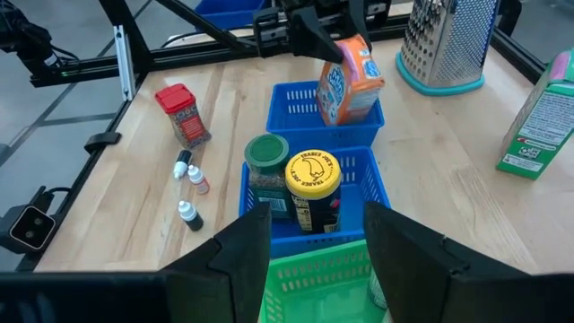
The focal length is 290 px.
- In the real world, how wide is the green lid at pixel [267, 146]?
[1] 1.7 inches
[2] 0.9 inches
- 1
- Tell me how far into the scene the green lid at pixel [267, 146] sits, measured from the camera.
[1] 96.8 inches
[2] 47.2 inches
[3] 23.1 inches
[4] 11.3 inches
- 4
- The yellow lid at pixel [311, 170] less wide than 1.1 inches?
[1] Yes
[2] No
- 2
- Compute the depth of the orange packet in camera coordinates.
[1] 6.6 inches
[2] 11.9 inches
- 2
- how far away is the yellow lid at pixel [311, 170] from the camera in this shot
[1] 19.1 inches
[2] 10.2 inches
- 2
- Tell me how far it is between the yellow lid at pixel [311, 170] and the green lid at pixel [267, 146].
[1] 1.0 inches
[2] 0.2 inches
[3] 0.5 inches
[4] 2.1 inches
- 4
